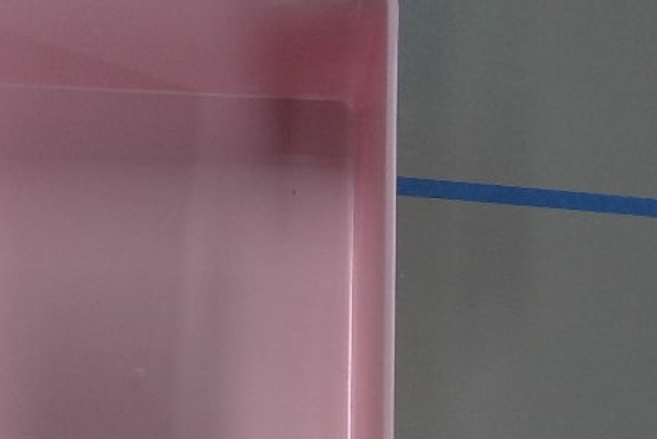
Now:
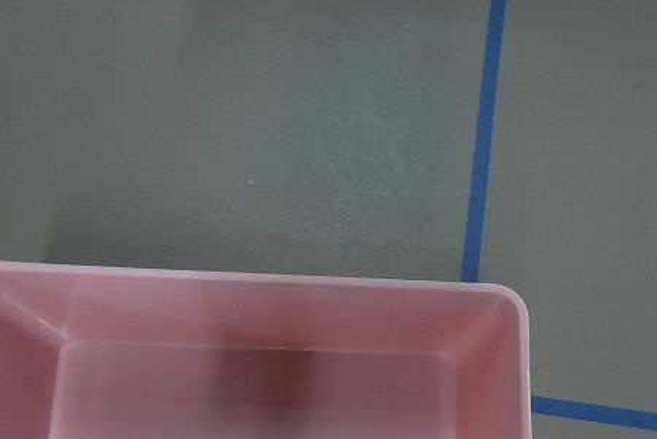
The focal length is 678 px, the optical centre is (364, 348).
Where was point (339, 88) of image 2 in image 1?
out of view
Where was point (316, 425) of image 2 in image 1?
[208, 175]
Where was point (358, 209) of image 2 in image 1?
out of view
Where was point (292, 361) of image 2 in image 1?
[180, 108]
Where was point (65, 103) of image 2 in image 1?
out of view
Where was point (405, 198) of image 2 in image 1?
out of view
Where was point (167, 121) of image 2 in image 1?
out of view
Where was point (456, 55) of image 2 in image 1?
out of view
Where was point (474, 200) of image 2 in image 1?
out of view
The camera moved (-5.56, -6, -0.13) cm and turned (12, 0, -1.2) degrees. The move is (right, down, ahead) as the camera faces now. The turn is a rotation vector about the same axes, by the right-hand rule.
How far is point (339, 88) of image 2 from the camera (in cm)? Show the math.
Match in image 1: out of view, so can't triangulate
Estimated depth ≈ 42.5 cm
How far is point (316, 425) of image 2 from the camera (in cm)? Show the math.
Match in image 1: (208, 175)
Lens distortion: small
Without the rotation = (208, 175) rotated by (-12, 0, 1.2) degrees = (215, 317)
Parallax in y = 317 − 425 = -108 px
Pixels from centre = 317 − 348 = -31 px
Depth = (focal length × move down − pixels from centre × move ahead) / parallax = (678 × (-6) − (-31) × (-0.13)) / (-108) = (-4068 − 4.03) / (-108) = -4072.03 / (-108) = 37.7 cm
